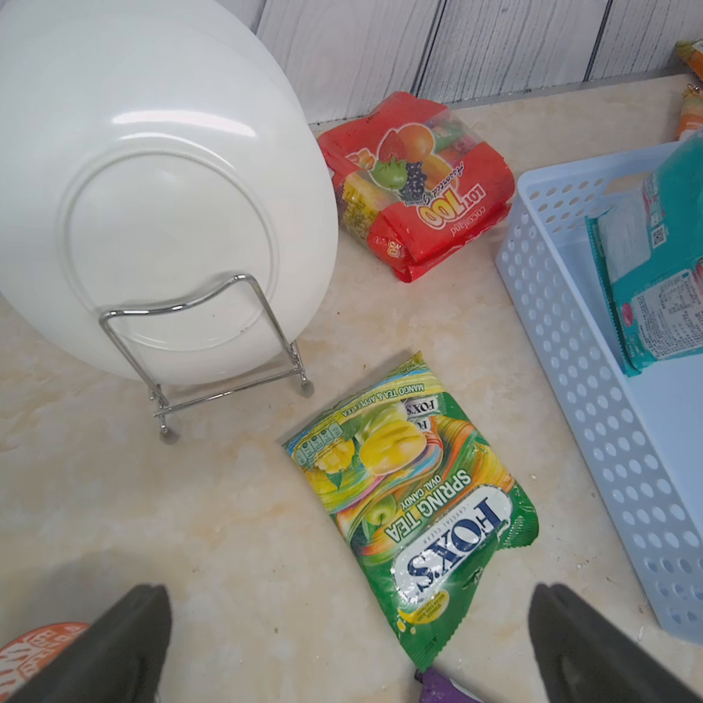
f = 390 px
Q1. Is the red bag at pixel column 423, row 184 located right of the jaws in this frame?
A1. Yes

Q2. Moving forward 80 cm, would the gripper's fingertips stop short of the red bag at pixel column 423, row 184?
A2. No

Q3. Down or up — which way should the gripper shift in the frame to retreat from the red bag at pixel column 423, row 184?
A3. Down

